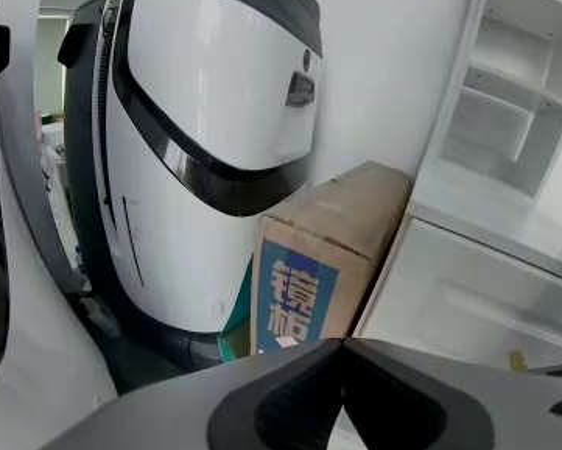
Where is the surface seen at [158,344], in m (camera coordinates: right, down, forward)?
(-0.412, 0.377, 0.707)

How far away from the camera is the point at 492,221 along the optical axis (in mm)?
190

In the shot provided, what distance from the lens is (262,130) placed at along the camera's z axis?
0.458 meters

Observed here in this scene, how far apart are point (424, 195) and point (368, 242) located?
0.087 m

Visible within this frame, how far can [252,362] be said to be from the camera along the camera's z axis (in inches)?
3.45

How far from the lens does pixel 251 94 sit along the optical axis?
408 mm

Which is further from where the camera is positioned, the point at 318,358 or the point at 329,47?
the point at 329,47

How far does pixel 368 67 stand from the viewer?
657 mm

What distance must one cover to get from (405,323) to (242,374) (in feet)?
0.818

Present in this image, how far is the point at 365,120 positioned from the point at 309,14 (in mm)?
389

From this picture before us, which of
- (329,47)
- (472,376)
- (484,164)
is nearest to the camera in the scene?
(472,376)

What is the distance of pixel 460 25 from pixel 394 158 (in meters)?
0.484

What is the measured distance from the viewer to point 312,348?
0.095 metres

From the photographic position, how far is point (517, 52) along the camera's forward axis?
0.373 m

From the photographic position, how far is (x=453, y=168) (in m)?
0.453

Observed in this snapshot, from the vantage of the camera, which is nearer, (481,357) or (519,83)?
(481,357)

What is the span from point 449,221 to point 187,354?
74.4 centimetres

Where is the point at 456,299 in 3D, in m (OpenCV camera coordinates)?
(0.188, 0.084, 0.203)

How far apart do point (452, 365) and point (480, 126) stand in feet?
2.583

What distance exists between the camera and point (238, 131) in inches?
16.82

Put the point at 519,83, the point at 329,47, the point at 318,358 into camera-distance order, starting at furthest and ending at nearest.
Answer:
1. the point at 329,47
2. the point at 519,83
3. the point at 318,358

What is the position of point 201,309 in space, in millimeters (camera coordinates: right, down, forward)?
(-199, 203, 568)

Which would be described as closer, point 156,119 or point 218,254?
point 156,119
